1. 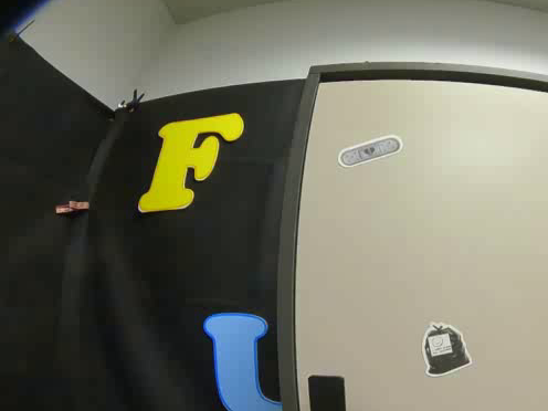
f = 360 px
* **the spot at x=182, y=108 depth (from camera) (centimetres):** 99.3
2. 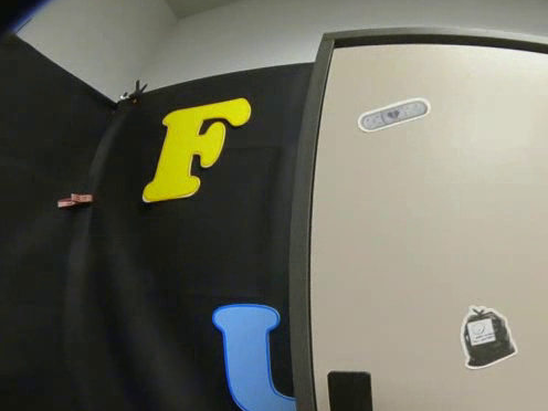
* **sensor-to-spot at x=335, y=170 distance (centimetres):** 26.9
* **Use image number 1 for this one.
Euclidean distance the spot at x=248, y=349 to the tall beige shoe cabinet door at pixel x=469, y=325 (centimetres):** 55.1
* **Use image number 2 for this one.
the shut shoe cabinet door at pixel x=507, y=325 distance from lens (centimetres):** 18.4
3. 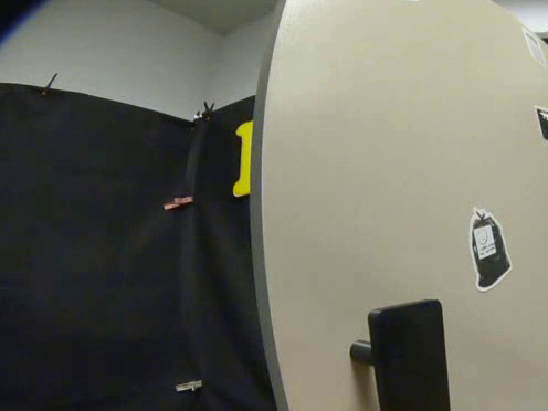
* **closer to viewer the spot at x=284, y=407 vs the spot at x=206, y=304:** spot at x=284, y=407
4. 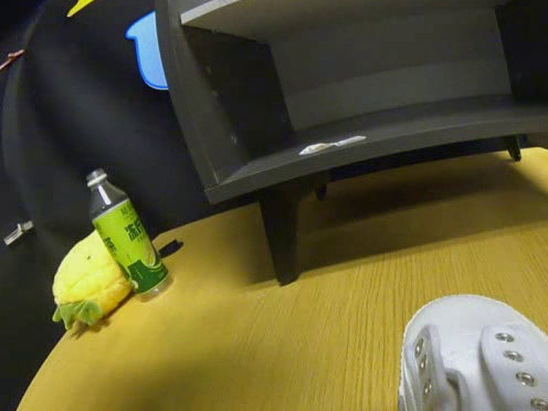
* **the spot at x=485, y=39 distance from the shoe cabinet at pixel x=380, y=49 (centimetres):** 15.6
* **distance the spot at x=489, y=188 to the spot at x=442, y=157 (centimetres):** 19.1
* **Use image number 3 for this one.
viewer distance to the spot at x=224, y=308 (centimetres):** 105.6
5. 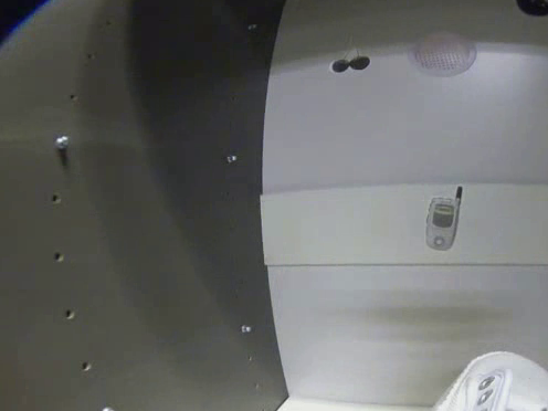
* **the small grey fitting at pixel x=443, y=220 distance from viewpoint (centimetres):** 26.0
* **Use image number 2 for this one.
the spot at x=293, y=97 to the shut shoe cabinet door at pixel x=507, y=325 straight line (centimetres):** 77.1
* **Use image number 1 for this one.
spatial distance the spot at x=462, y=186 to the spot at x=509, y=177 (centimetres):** 4.4
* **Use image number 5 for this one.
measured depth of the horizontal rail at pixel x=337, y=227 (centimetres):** 30.5
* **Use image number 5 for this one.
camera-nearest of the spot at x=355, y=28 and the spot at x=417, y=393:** spot at x=417, y=393
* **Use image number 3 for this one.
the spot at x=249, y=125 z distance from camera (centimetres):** 115.5
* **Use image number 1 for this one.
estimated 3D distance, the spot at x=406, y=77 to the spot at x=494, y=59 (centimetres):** 82.8
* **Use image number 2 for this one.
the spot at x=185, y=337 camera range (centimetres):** 72.8
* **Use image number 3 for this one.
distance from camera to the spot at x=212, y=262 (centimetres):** 110.7
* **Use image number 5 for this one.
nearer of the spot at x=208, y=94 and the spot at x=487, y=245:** spot at x=487, y=245
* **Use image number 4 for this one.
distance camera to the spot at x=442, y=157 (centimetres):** 55.8
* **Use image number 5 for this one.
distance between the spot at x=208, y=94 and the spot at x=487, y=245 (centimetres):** 26.4
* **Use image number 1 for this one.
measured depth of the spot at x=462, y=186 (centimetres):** 27.1
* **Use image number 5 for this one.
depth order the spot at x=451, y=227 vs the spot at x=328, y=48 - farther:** spot at x=328, y=48
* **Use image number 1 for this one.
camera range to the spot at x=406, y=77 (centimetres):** 33.7
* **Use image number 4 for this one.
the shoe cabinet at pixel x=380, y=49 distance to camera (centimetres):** 48.6
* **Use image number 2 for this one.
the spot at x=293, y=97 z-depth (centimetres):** 84.3
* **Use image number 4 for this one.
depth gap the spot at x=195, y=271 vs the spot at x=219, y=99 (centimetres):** 14.7
